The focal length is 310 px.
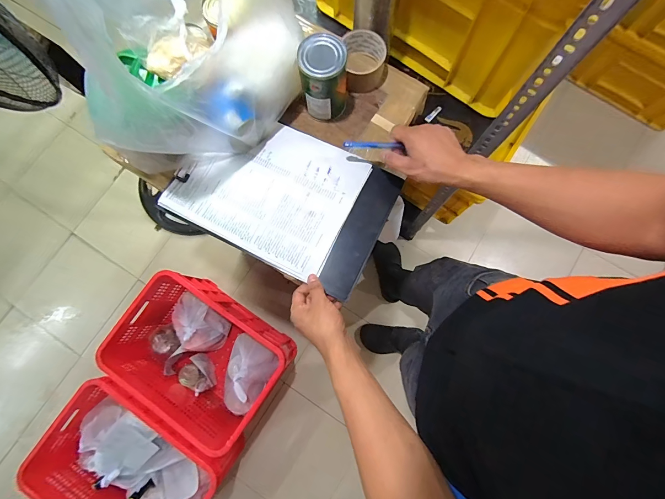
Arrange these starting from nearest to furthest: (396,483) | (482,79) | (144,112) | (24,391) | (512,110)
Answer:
(396,483) → (144,112) → (512,110) → (482,79) → (24,391)

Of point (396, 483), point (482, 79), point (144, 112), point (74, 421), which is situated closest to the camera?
point (396, 483)

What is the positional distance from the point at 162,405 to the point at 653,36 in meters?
2.260

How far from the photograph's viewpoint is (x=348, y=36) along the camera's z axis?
0.528 meters

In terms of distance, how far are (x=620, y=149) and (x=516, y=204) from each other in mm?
2001

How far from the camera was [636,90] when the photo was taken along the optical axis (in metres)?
1.401

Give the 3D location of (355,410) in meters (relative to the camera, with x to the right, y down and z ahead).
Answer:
(0.026, 0.183, 0.356)

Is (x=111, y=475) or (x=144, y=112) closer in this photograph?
(x=144, y=112)

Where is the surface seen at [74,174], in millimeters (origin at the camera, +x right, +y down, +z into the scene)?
(-1242, -359, 1507)

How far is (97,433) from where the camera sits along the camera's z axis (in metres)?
1.052

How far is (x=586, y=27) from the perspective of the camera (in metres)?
0.350

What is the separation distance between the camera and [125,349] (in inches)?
46.64

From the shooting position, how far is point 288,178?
1.701 ft

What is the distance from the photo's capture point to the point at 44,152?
1553 millimetres

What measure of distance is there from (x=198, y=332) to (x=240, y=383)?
26.4cm

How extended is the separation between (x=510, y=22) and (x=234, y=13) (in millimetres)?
421

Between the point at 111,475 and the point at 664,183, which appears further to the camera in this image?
the point at 111,475

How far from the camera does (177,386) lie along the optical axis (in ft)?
3.813

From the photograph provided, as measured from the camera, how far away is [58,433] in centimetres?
102.8

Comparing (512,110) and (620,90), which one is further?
(620,90)

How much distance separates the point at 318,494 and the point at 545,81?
154.6 centimetres

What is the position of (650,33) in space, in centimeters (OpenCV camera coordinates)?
(124.9, -84.8, 123.2)

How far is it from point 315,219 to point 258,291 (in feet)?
3.067
